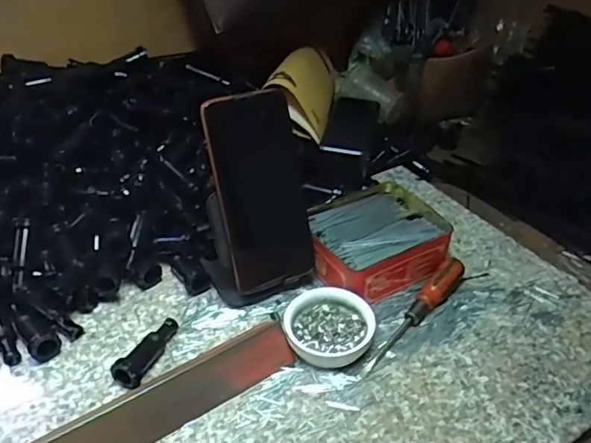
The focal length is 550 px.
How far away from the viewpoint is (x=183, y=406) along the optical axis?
1.344 feet

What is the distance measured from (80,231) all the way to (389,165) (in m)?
0.395

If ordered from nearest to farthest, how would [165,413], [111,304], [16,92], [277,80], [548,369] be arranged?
[165,413] → [548,369] → [111,304] → [16,92] → [277,80]

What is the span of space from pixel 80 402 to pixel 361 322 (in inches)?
9.07

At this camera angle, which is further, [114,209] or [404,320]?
[114,209]

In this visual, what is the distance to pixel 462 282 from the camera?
53.1 cm

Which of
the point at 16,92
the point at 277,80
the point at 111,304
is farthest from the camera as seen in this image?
the point at 277,80

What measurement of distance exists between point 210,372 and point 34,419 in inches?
5.21

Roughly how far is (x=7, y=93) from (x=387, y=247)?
1.346ft

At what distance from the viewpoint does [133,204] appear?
21.45 inches

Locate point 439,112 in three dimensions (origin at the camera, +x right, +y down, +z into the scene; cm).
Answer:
(22.0, -16.6, 84.3)

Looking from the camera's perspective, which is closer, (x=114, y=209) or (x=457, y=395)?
(x=457, y=395)

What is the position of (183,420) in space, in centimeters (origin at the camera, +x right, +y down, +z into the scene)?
(-8.2, 14.7, 40.8)

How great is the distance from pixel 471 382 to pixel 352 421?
0.343ft

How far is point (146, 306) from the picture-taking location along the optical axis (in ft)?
1.656

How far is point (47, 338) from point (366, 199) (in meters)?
0.326

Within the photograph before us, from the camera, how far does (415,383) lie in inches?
17.26

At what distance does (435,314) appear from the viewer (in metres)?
0.496

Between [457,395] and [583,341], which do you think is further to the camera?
[583,341]

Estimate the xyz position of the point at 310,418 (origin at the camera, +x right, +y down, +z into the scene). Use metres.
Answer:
(0.011, 0.147, 0.412)

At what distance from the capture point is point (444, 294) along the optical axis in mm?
499

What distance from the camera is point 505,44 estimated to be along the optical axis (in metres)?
0.860

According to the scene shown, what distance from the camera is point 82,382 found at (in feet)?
1.428
